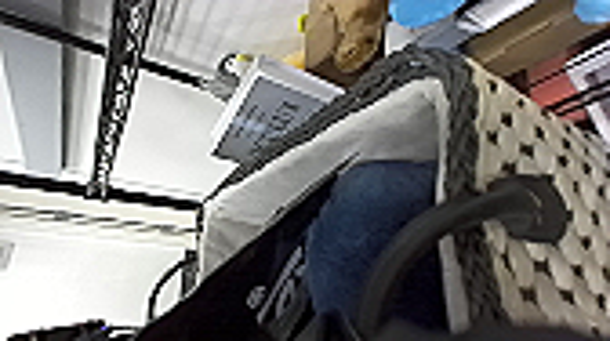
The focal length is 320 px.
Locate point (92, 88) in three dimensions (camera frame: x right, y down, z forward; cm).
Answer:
(-53.6, -22.3, 83.0)

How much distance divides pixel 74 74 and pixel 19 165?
720mm

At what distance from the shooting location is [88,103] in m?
0.89

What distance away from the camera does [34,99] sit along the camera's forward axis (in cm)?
87.6

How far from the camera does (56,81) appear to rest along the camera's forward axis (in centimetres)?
80.8

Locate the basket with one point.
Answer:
[550, 273]

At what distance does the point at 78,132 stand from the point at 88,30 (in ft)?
1.56

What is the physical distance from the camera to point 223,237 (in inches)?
14.59

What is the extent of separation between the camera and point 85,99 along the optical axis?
0.87 m

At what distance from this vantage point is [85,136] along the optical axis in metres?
1.04

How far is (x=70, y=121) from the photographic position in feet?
3.17

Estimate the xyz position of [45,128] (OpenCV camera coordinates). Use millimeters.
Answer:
(-798, -142, 1001)

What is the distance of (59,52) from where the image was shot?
71.6cm

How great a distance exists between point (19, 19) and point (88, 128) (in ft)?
1.39
